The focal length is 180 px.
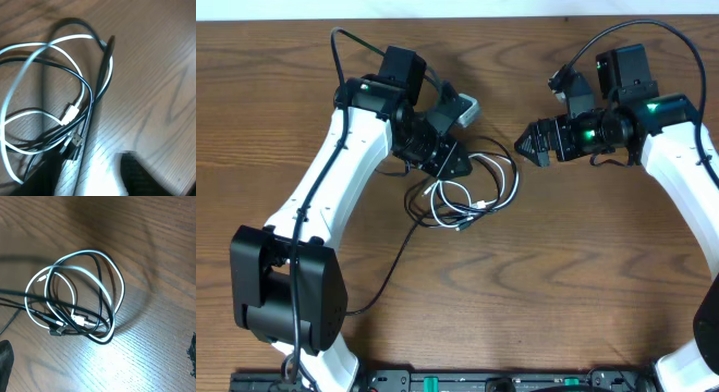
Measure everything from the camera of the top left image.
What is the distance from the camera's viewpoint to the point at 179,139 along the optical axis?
1.114 feet

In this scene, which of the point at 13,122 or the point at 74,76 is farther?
the point at 74,76

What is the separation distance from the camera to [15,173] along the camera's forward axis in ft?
0.687

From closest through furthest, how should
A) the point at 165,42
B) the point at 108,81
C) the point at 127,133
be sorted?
the point at 108,81, the point at 127,133, the point at 165,42

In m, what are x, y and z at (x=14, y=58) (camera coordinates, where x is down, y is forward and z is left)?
(-0.045, 0.200, 0.097)

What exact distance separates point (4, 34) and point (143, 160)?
0.276 m

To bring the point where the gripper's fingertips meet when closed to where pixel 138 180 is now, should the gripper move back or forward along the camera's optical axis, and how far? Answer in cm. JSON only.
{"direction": "back", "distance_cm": 3.1}

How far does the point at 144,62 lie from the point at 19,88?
0.192 meters

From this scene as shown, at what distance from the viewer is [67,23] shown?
0.747ft

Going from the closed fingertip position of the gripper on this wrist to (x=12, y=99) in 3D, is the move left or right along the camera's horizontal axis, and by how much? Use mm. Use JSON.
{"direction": "left", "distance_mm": 95}

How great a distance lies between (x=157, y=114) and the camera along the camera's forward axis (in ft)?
1.014

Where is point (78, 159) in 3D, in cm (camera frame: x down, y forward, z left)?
(8.6, 24.6, 2.8)

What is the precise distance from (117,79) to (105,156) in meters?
0.118

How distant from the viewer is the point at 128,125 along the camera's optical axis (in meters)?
0.282

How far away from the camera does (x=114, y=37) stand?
0.854 ft

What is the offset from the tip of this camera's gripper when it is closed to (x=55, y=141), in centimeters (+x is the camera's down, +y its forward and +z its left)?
(2.3, 13.3, 5.1)

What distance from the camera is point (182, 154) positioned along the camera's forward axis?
1.133 feet

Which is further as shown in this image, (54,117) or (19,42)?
(54,117)

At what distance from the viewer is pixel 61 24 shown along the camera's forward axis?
0.224 metres

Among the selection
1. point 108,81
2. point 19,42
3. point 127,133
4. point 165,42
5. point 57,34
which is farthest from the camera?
point 165,42

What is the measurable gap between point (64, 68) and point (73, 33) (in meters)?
0.049

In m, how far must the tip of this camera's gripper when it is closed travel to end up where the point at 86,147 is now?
0.160

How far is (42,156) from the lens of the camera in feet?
0.733

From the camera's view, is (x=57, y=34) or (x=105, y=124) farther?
(x=105, y=124)

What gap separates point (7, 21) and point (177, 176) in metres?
0.380

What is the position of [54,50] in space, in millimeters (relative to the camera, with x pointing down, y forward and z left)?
(-60, 222, 55)

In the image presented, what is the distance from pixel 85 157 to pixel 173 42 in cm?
24.6
